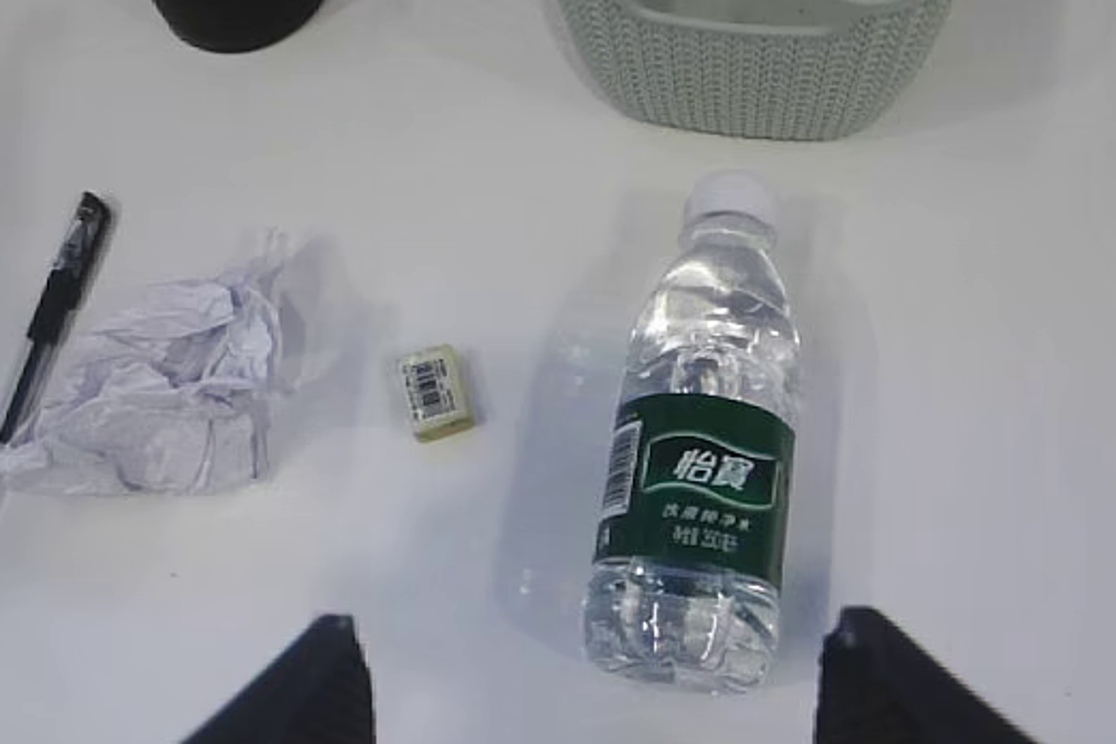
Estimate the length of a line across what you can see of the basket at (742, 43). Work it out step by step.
True size ≈ 12.8 cm
Opposite edges: (576, 44), (931, 44)
Apparent size = 931 − 576 = 355 px
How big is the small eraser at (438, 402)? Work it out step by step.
True size ≈ 3.4 cm
Opposite edges: (426, 348), (445, 434)
Apparent size = √((445 − 426)² + (434 − 348)²) = 88 px
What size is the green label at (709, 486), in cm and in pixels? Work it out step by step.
True size ≈ 5.6 cm
Opposite edges: (609, 472), (787, 498)
Apparent size = √((787 − 609)² + (498 − 472)²) = 180 px
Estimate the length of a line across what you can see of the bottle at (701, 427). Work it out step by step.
True size ≈ 5.6 cm
Opposite edges: (618, 414), (791, 442)
Apparent size = √((791 − 618)² + (442 − 414)²) = 175 px
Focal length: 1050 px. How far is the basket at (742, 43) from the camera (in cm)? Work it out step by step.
Depth = focal length × true size ÷ apparent size = 1050 × 12.8 ÷ 355 = 37.9 cm
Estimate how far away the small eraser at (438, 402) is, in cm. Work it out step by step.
Depth = focal length × true size ÷ apparent size = 1050 × 3.4 ÷ 88 = 40.6 cm
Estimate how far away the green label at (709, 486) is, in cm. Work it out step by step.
Depth = focal length × true size ÷ apparent size = 1050 × 5.6 ÷ 180 = 32.7 cm
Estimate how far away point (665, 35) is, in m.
0.364
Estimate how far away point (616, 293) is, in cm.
40.6
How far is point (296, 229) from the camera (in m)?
0.433
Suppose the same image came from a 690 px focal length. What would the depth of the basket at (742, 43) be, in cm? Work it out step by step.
Depth = focal length × true size ÷ apparent size = 690 × 12.8 ÷ 355 = 24.9 cm
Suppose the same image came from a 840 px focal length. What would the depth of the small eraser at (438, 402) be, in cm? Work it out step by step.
Depth = focal length × true size ÷ apparent size = 840 × 3.4 ÷ 88 = 32.5 cm
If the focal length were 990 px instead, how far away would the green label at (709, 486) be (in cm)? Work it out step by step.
Depth = focal length × true size ÷ apparent size = 990 × 5.6 ÷ 180 = 30.8 cm
